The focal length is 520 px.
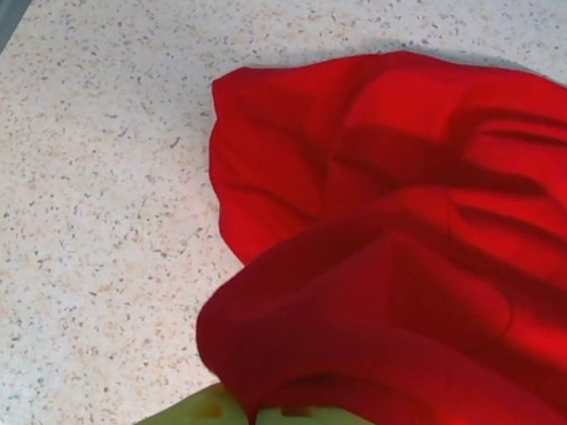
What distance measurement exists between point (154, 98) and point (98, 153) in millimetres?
47

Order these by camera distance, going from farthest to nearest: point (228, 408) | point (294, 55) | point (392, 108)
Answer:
point (294, 55)
point (392, 108)
point (228, 408)

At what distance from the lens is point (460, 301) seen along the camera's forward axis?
24.4 cm

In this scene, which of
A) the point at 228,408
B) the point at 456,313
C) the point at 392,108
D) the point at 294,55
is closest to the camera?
the point at 228,408

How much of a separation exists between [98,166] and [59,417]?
14.3cm

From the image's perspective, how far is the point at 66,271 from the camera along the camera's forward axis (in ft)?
0.950

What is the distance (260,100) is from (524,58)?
0.503ft

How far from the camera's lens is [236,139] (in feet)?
0.941

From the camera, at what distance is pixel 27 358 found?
0.281m

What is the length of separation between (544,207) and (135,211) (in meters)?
0.215

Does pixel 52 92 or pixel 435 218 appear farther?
pixel 52 92

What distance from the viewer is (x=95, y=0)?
0.323m

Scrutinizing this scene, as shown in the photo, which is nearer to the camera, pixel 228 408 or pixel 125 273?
pixel 228 408

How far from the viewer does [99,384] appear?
0.909 ft

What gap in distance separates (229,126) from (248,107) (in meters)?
0.015

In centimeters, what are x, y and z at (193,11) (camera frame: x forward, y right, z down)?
(32.0, -5.6, -12.4)

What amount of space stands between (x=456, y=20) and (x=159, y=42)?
17.7 cm

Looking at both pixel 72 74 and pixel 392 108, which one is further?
pixel 72 74

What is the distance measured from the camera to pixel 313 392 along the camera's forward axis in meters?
0.084

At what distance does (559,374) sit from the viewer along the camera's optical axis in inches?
9.62

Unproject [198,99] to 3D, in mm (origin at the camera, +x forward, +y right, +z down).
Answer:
(308, -51, -67)

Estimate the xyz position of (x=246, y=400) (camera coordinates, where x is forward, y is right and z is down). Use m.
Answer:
(0.080, -0.006, 0.029)

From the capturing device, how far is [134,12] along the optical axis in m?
0.321
